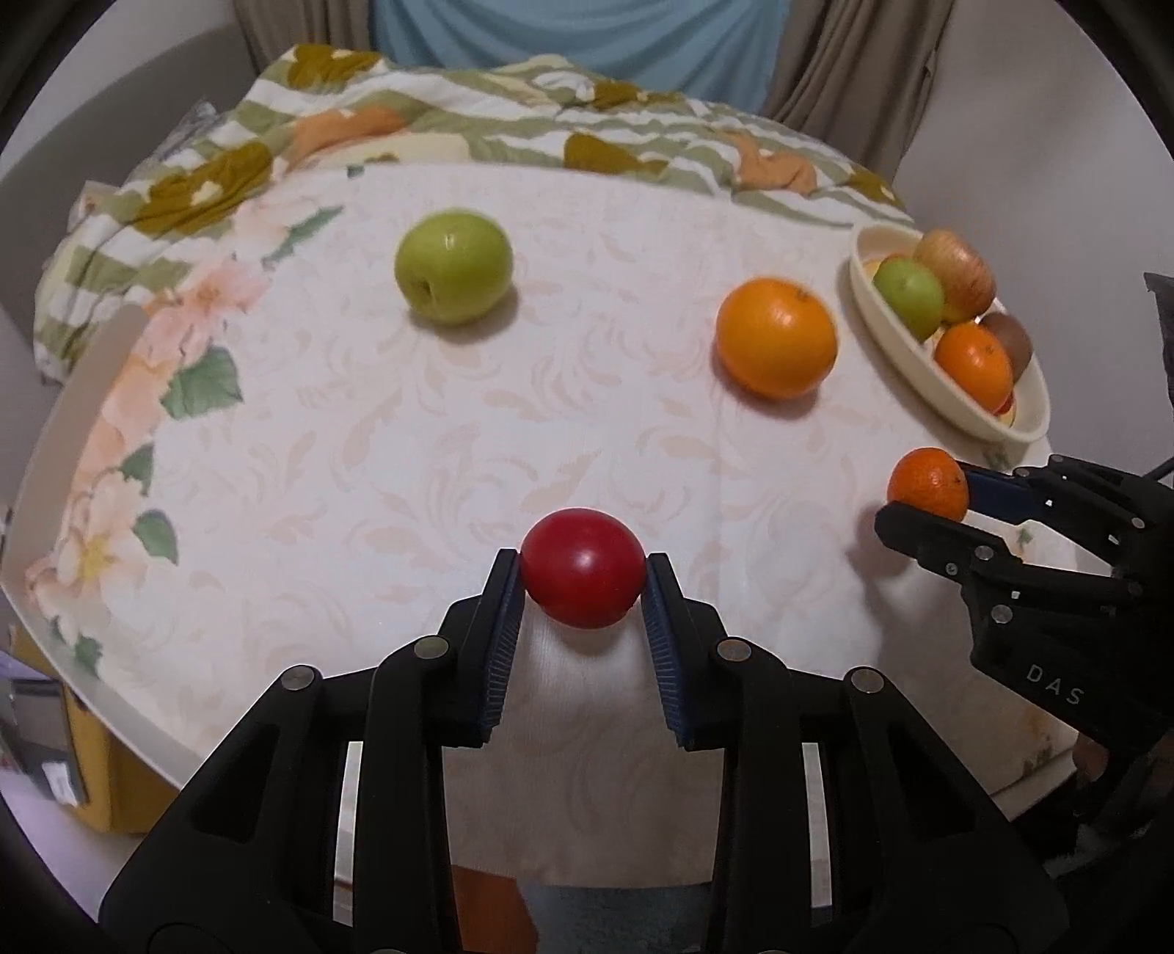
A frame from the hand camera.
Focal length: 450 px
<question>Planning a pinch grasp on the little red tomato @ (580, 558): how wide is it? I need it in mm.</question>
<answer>31 mm</answer>
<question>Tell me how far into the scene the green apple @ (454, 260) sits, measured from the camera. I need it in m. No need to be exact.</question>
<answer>0.17 m</answer>
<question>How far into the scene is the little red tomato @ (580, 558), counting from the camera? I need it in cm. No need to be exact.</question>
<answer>10 cm</answer>
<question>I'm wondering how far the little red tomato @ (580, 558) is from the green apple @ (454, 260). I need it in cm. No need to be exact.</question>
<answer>13 cm</answer>
